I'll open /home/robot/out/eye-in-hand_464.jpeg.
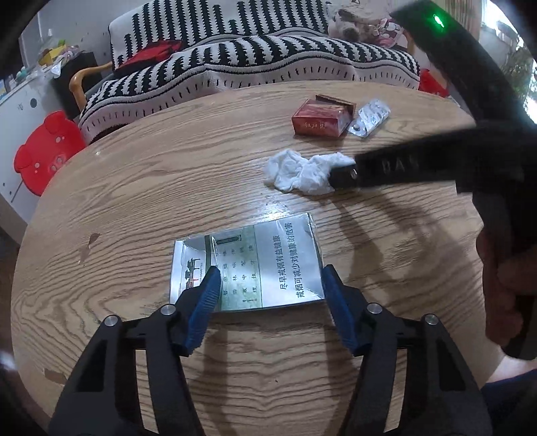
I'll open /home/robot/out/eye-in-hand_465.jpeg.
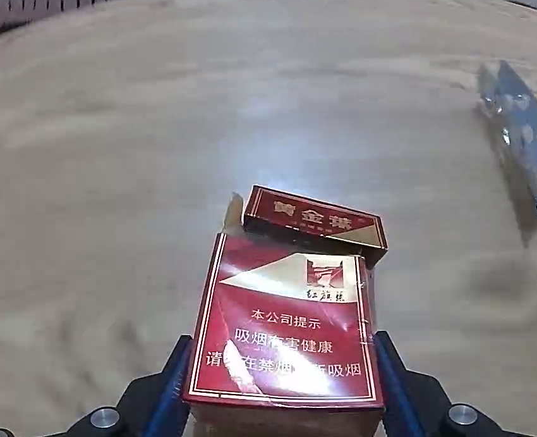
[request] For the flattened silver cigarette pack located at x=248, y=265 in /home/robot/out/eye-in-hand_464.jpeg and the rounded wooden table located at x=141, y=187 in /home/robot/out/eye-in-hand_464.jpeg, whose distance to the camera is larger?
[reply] the rounded wooden table
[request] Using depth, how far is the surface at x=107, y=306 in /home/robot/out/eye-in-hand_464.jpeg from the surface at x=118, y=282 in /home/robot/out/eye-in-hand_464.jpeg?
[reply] 1.0 inches
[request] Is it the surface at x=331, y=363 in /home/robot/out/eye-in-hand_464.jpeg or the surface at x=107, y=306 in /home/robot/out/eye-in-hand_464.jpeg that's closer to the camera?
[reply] the surface at x=331, y=363 in /home/robot/out/eye-in-hand_464.jpeg
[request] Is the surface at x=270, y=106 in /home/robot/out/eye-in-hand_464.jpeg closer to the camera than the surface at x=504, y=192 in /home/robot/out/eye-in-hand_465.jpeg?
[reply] no
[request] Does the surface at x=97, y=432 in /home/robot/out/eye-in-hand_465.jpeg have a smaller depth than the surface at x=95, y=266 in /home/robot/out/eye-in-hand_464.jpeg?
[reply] yes
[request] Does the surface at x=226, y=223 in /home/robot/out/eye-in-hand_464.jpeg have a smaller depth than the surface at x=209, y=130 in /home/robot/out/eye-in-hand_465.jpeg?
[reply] yes
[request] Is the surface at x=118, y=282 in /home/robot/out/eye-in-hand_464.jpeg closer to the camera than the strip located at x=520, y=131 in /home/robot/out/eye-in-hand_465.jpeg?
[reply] yes
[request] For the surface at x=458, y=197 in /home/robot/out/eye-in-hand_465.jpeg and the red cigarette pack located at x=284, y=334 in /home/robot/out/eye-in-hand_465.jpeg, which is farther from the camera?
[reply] the surface at x=458, y=197 in /home/robot/out/eye-in-hand_465.jpeg
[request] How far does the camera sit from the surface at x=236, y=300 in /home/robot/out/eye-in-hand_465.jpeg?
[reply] 4.6 inches
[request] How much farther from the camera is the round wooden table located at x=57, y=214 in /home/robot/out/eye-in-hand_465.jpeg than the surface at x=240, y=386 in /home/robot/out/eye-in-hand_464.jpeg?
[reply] 3.6 inches
